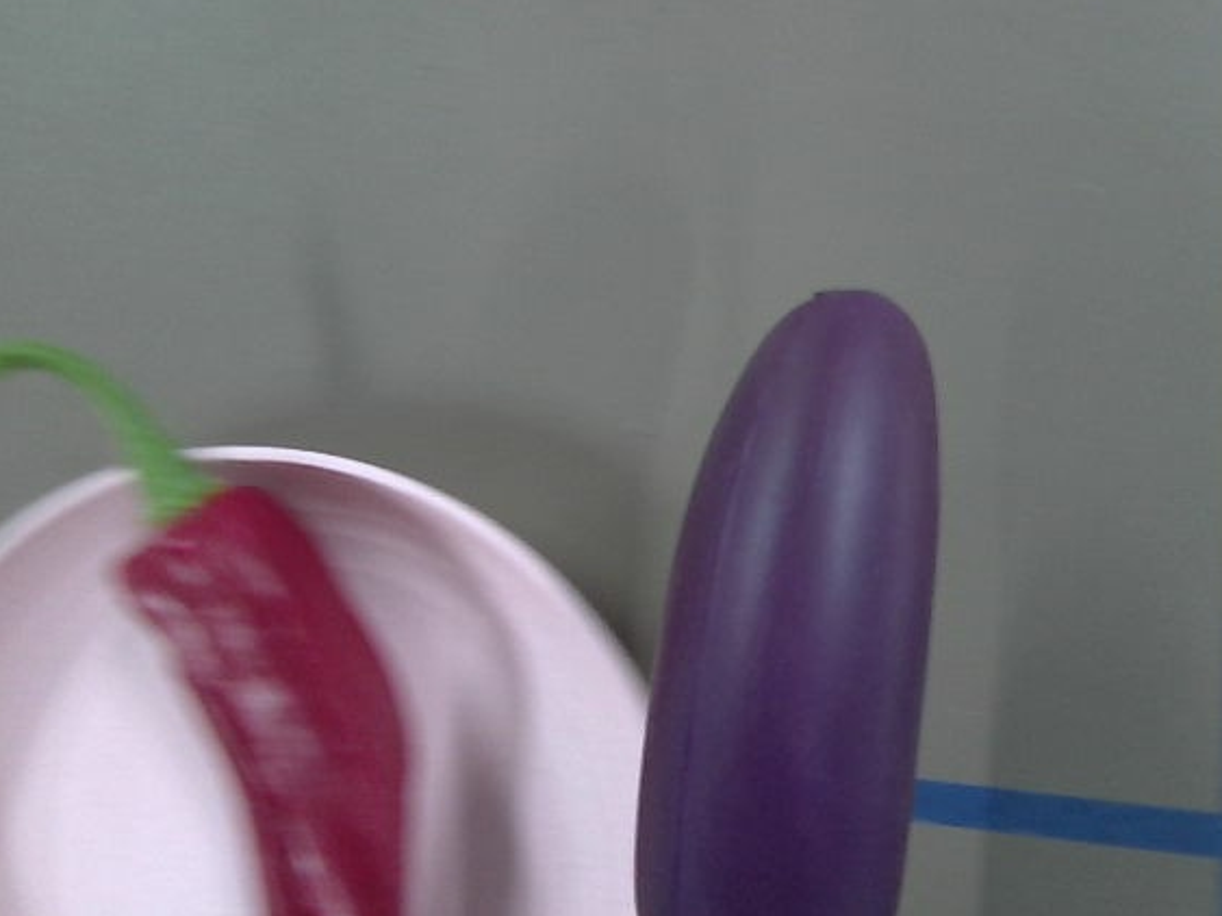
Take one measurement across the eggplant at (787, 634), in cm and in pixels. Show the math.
Actual size: about 3.6 cm
Opposite edges: (665, 622), (925, 648)
Size in pixels = sqrt((925 - 665)^2 + (648 - 622)^2) = 261 px
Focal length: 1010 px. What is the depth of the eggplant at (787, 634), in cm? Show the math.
Distance from the camera = focal length * actual size / size in pixels = 1010 * 3.6 / 261 = 13.9 cm
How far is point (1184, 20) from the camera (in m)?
0.241
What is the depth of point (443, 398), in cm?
25.5
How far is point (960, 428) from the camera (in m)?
0.241
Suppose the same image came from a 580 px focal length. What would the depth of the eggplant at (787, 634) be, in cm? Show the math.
Distance from the camera = focal length * actual size / size in pixels = 580 * 3.6 / 261 = 8.0 cm
